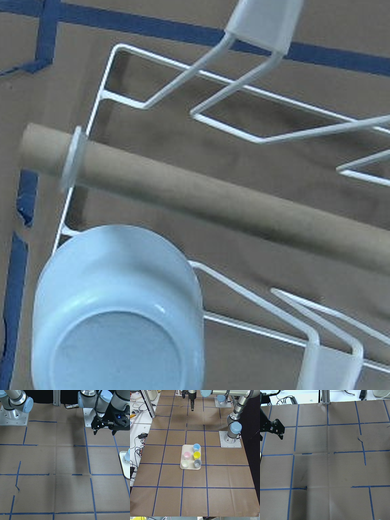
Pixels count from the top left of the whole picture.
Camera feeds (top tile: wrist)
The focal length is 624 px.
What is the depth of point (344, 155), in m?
0.356
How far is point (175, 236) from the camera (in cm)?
35.9
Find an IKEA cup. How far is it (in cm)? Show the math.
Location: (118, 354)
Endpoints: (32, 336), (204, 336)
Size in pixels = 204 − 32 = 172 px
Physical size ≈ 5.7 cm
Distance = focal length × physical size ÷ size in pixels = 624 × 5.7 ÷ 172 = 20.7 cm
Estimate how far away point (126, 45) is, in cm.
33.6
